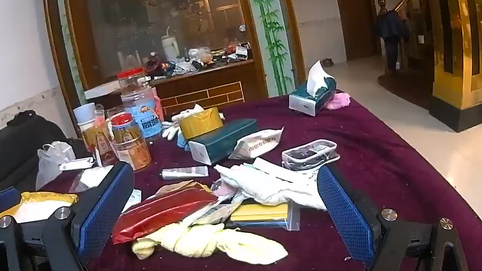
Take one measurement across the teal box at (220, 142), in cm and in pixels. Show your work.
Physical size ~ 16.2 cm
Edge pixels: (192, 155), (257, 126)
Size in the image = sqrt((257 - 192)**2 + (155 - 126)**2) = 71 px
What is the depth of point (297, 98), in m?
0.63
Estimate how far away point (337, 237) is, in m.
0.24
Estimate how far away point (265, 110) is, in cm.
74.4
